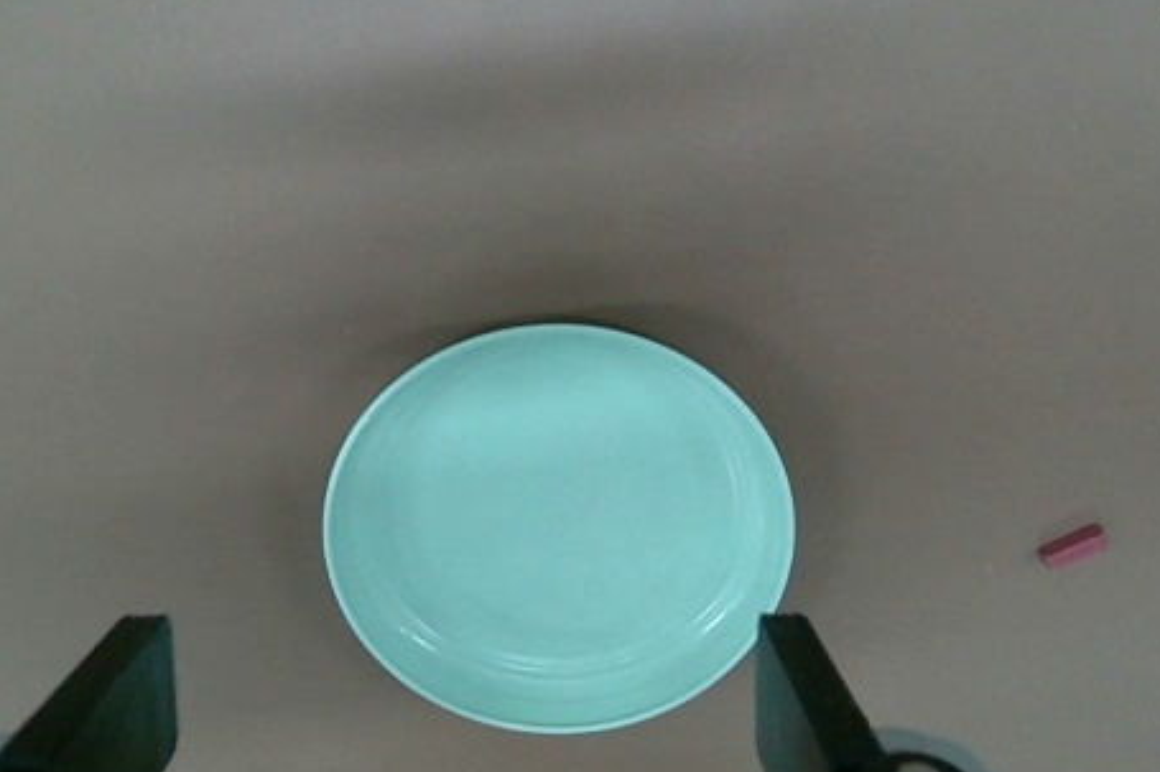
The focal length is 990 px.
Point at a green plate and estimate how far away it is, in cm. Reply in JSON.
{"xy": [559, 508], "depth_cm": 43.2}
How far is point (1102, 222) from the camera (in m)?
0.40
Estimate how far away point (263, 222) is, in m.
0.40
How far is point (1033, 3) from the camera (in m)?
0.37
